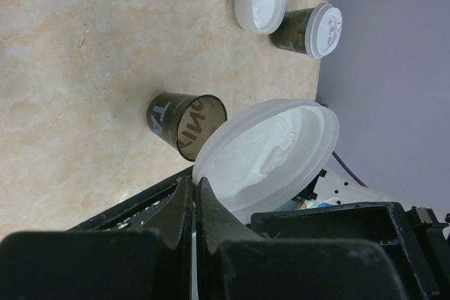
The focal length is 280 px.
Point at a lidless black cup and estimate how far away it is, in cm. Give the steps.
Location: (181, 107)
Endpoints: (165, 141), (200, 95)
Apparent size = √((200 − 165)² + (141 − 95)²) = 58 px
Real size ≈ 7.5 cm
Depth = focal length × real size ÷ apparent size = 280 × 7.5 ÷ 58 = 36.2 cm
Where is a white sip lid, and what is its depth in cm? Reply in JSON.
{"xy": [323, 31], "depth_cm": 46.1}
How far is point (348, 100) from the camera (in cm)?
75.8
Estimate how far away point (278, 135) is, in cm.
17.1
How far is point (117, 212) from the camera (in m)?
0.42
